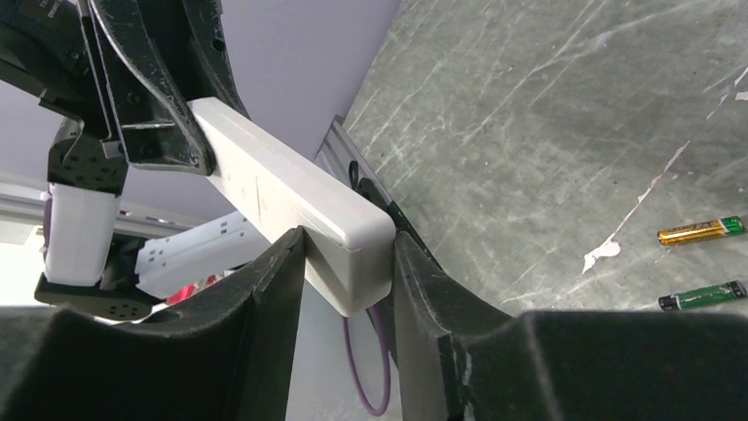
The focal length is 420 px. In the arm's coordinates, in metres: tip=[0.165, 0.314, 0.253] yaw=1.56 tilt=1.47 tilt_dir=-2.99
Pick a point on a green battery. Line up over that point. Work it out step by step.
Green battery: at (714, 294)
Going straight down, the gripper lands at: (682, 316)
Offset right in the picture: about 0.023 m
Offset up in the picture: about 0.007 m
Picture right, in the arm's axes = (cos(yaw), sin(yaw)) = (cos(1.56), sin(1.56)) = (0.011, 1.000)
Picture up, in the arm's axes = (-sin(yaw), cos(yaw)) = (-1.000, 0.011)
Move = offset right * picture right + offset up * picture up = 0.023 * (0.011, 1.000) + 0.007 * (-1.000, 0.011) = (-0.007, 0.023) m
Goal = tip + move = (0.165, 0.314) + (-0.007, 0.023) = (0.158, 0.337) m
Length of the move = sqrt((-0.007)^2 + 0.023^2) = 0.024 m
Lined up to begin with (within 0.02 m)? 0.024 >= 0.02, so no
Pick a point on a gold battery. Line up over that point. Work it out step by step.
Gold battery: at (726, 226)
Going straight down, the gripper lands at: (682, 316)
Offset right in the picture: about 0.042 m
Offset up in the picture: about 0.043 m
Picture right, in the arm's axes = (cos(yaw), sin(yaw)) = (cos(1.56), sin(1.56)) = (0.011, 1.000)
Picture up, in the arm's axes = (-sin(yaw), cos(yaw)) = (-1.000, 0.011)
Move = offset right * picture right + offset up * picture up = 0.042 * (0.011, 1.000) + 0.043 * (-1.000, 0.011) = (-0.043, 0.042) m
Goal = tip + move = (0.165, 0.314) + (-0.043, 0.042) = (0.122, 0.356) m
Length of the move = sqrt((-0.043)^2 + 0.042^2) = 0.060 m
Lined up to begin with (within 0.02 m)? 0.060 >= 0.02, so no
